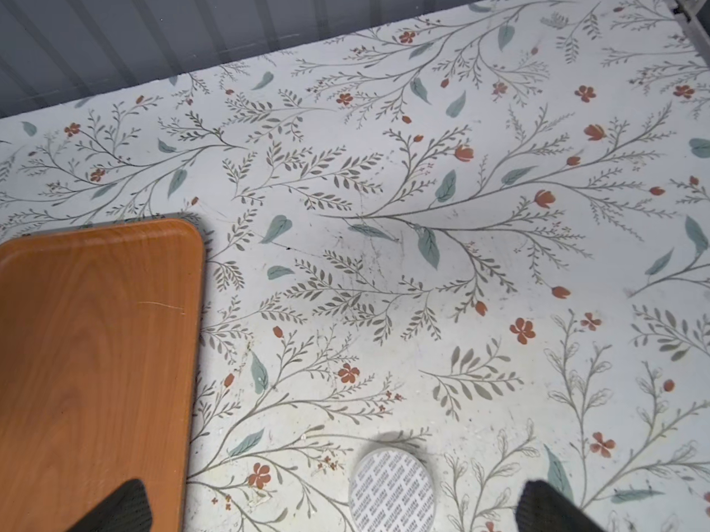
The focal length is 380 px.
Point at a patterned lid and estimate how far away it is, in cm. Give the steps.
Pixel: (391, 492)
Opposite edges: (350, 499), (433, 499)
Apparent size = 433 − 350 = 83 px
Physical size ≈ 5.2 cm
Distance = focal length × physical size / apparent size = 380 × 5.2 / 83 = 23.8 cm
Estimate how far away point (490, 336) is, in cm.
26.6
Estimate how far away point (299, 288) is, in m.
0.30
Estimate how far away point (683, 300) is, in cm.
25.4
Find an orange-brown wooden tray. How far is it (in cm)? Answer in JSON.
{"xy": [63, 413], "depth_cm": 29.2}
